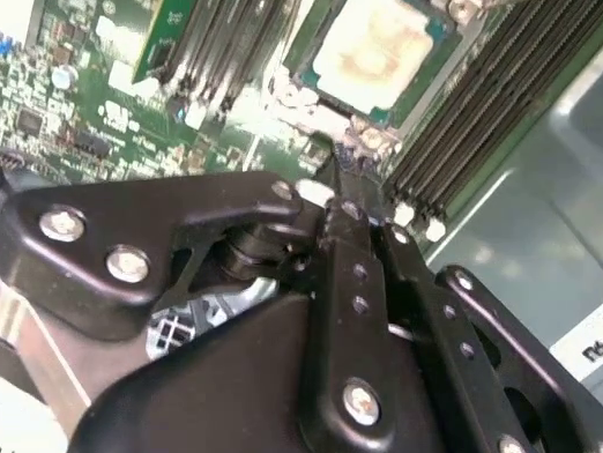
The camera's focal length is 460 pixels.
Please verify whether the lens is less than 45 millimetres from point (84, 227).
no

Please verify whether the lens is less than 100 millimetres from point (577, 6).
no

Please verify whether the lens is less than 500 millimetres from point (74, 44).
yes

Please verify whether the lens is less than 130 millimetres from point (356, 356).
yes

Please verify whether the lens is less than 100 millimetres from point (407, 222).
no

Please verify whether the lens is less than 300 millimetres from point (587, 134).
yes

